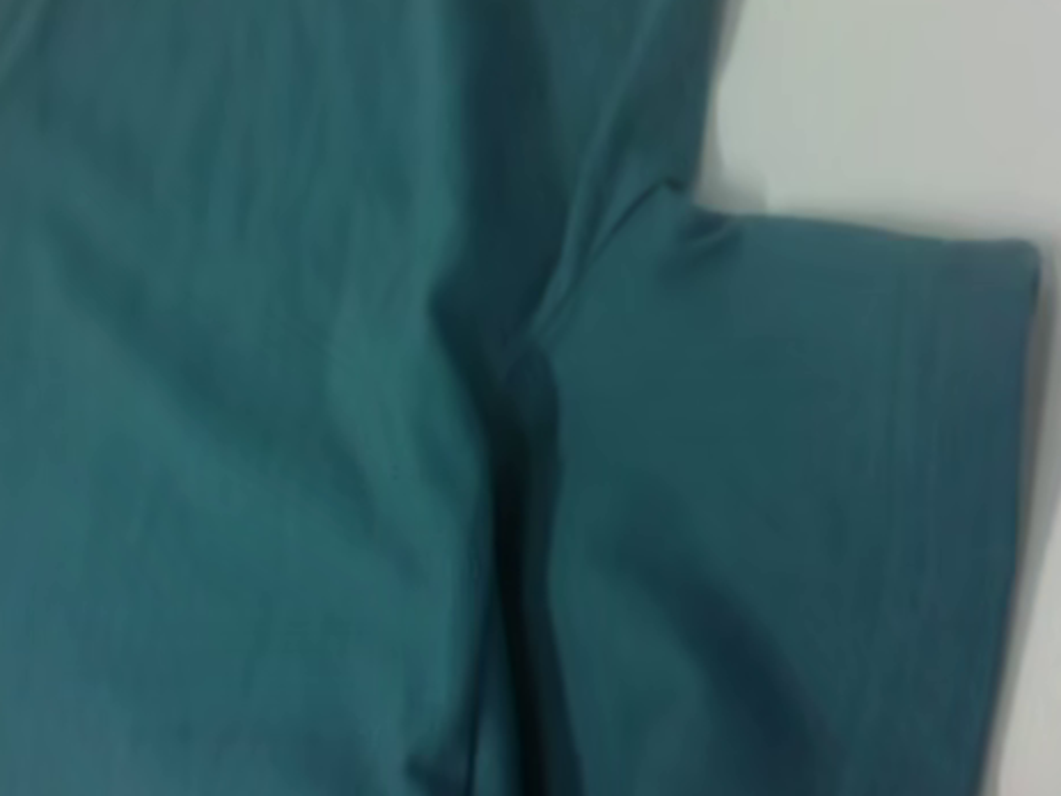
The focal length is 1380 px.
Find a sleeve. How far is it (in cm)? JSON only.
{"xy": [784, 425], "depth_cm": 25.5}
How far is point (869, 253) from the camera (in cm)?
25.4
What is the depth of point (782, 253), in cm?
26.5
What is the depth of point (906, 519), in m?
0.24
